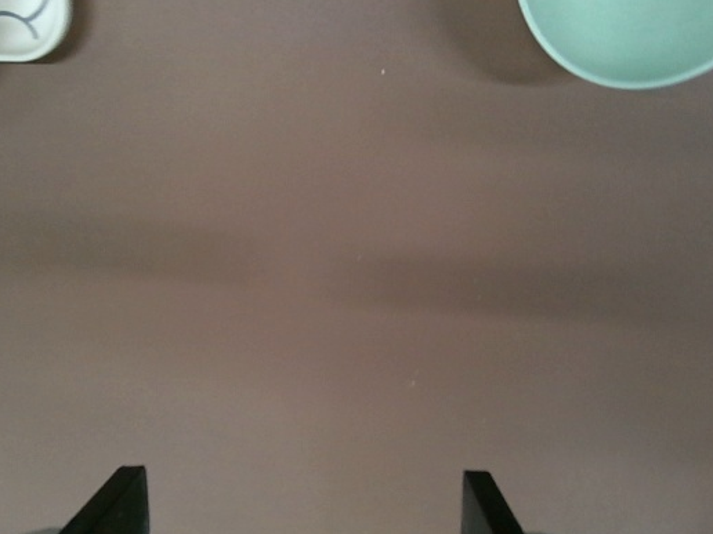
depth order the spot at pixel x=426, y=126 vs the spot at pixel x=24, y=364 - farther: spot at pixel x=24, y=364
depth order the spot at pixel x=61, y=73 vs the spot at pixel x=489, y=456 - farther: spot at pixel x=489, y=456
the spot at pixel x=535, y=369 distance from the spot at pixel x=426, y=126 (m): 0.188
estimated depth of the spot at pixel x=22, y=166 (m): 0.329
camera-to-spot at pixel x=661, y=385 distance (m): 0.377
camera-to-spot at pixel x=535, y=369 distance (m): 0.376
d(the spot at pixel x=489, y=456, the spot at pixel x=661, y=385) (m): 0.133
